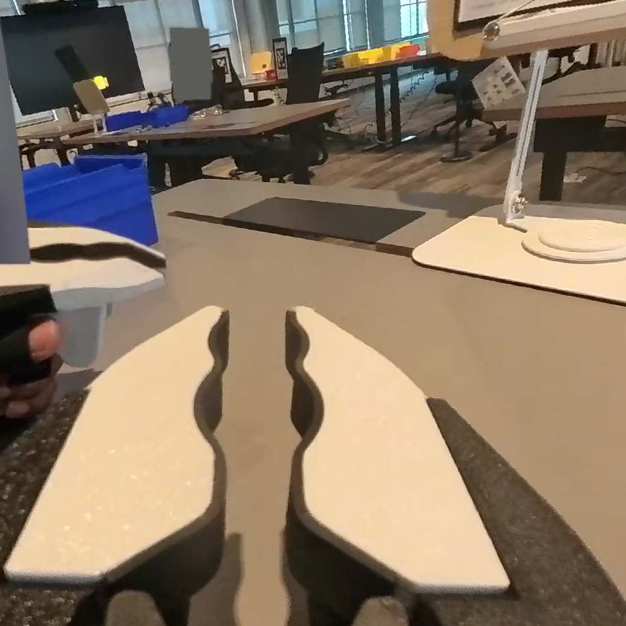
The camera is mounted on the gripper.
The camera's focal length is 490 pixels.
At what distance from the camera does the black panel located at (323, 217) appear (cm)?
Roughly 59.7cm.

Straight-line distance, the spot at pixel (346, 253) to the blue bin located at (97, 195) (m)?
Around 0.284m.

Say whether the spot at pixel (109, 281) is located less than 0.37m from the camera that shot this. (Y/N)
Y

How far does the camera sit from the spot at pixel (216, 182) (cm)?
Its depth is about 87.7cm.

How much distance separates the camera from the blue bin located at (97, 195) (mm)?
About 524mm.

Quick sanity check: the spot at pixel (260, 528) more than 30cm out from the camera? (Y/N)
N

